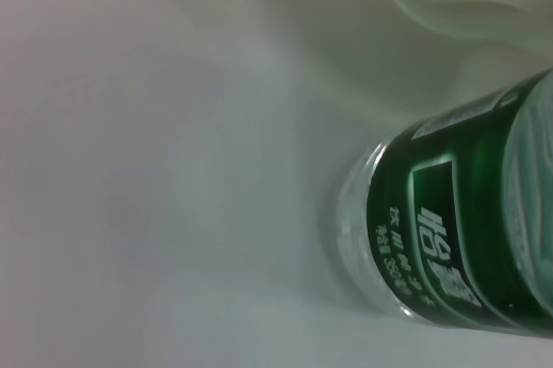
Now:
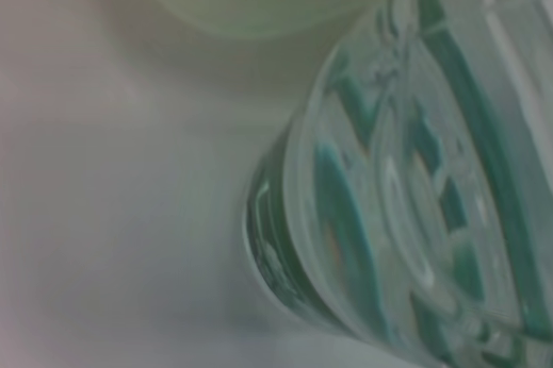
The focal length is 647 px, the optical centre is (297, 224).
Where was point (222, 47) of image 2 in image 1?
[350, 39]
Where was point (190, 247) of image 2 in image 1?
[283, 208]
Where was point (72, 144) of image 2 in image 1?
[204, 84]
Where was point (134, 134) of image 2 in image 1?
[259, 92]
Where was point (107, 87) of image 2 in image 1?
[246, 43]
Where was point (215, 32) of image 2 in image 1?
[348, 25]
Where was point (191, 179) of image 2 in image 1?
[298, 147]
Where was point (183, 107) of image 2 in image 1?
[306, 82]
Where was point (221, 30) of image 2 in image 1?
[353, 24]
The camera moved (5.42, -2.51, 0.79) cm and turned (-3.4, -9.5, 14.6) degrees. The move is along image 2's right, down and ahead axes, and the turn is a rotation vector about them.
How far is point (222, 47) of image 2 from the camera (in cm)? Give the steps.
Match in image 1: (350, 39)
Lens distortion: small
Corrected for the turn = (350, 39) rotated by (3.4, 9.5, -14.6) degrees = (405, -29)
Shift in x = 405 - 222 = 183 px
Pixels from centre = 405 - 297 = 108 px
Depth = (focal length · move right - pixels from centre · move ahead) / shift = (647 · 5.42 - 108 · 0.79) / 183 = (3506.74 - 85.32) / 183 = 3421.42 / 183 = 18.7 cm
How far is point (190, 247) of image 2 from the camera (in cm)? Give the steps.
Match in image 1: (283, 208)
Lens distortion: small
Corrected for the turn = (283, 208) rotated by (3.4, 9.5, -14.6) degrees = (381, 160)
Shift in x = 381 - 190 = 191 px
Pixels from centre = 381 - 297 = 84 px
Depth = (focal length · move right - pixels from centre · move ahead) / shift = (647 · 5.42 - 84 · 0.79) / 191 = (3506.74 - 66.36) / 191 = 3440.38 / 191 = 18.0 cm
